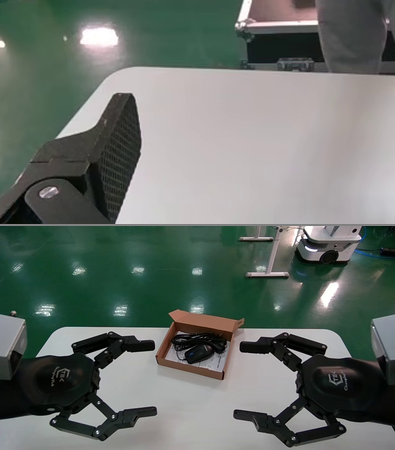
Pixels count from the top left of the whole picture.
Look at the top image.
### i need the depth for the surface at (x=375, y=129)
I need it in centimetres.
About 68.6 centimetres.

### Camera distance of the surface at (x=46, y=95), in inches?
Somewhere near 91.1 inches.

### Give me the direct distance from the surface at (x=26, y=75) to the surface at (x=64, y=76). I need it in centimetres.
Somewhere around 18.7 centimetres.

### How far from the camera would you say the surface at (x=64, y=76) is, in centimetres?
I'd say 243.2 centimetres.

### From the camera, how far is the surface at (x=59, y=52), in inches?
The camera is 102.8 inches from the surface at (x=59, y=52).

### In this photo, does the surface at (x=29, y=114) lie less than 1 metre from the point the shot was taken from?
no

